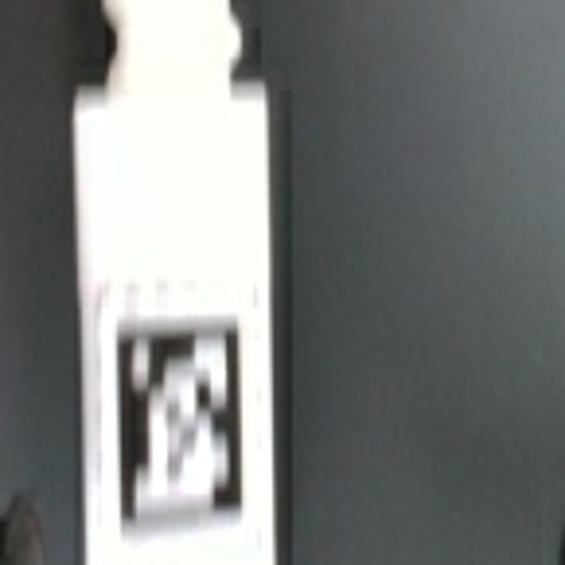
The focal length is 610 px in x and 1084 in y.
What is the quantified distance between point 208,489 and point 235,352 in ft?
0.04

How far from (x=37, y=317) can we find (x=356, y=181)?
2.68 inches

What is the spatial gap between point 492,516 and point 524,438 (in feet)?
0.04

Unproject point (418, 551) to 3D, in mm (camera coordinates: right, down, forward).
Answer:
(29, 33, 135)

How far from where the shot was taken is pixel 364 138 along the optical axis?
0.429ft

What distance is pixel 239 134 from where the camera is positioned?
9.8 centimetres

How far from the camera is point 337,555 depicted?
133mm

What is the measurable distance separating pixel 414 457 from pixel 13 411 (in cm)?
8.4

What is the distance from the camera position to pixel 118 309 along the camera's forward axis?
0.10 metres

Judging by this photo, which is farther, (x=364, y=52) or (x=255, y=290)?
(x=364, y=52)

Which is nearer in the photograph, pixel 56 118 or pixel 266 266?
pixel 266 266

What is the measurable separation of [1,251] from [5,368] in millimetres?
13

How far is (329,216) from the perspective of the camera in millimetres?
131

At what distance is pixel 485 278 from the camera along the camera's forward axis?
135 mm

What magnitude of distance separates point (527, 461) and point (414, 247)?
0.120 ft

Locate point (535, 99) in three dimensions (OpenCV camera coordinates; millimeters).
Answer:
(55, -22, 134)

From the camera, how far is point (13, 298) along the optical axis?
12.4 cm

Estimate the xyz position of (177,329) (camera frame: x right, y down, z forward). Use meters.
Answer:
(-0.017, 0.004, 0.099)

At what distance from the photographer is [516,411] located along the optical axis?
5.38 inches

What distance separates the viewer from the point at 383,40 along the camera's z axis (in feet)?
0.43

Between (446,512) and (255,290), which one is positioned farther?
(446,512)
